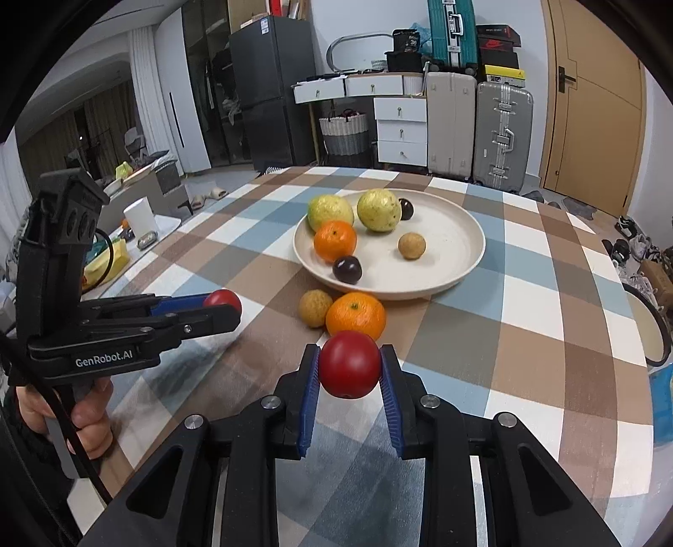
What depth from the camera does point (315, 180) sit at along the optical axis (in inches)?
18.62

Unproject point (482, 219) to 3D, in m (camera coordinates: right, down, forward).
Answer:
(0.191, -0.103, 0.325)

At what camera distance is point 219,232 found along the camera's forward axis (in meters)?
0.367

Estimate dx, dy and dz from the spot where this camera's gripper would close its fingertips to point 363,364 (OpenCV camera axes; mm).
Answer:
(5, -5, -22)

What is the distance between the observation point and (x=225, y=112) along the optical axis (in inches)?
77.42

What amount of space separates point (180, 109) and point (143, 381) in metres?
3.547

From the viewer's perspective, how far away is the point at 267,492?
0.044 metres

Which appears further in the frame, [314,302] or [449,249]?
[449,249]

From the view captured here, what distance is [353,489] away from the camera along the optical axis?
0.121m

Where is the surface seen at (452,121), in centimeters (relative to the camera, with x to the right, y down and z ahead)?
(66.2, -108.4, 129.2)

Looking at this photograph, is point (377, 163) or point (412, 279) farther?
point (377, 163)

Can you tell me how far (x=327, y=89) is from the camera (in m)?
1.468

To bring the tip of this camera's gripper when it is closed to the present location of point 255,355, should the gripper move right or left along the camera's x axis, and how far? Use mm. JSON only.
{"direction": "left", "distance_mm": 79}

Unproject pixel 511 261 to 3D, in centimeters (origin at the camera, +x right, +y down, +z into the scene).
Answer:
(18.7, -3.4, 25.4)

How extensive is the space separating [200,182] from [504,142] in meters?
2.967

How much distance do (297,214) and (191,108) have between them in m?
3.171

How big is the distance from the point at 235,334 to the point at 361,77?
1893 mm

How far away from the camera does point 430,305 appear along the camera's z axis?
22.1 cm

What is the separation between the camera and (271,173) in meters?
0.554

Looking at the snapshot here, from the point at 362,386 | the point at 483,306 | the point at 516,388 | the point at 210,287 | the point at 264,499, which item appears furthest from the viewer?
the point at 210,287

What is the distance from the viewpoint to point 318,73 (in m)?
1.662

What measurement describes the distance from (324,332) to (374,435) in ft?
0.312

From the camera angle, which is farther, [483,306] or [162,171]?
[162,171]

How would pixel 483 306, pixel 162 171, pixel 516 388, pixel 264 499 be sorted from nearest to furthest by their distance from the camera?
1. pixel 264 499
2. pixel 516 388
3. pixel 483 306
4. pixel 162 171

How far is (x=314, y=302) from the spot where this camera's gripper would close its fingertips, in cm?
8.2

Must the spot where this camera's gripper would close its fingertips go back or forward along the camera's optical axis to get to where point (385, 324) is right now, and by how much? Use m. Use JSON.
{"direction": "forward", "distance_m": 0.065}

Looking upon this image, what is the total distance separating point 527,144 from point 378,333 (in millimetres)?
1688
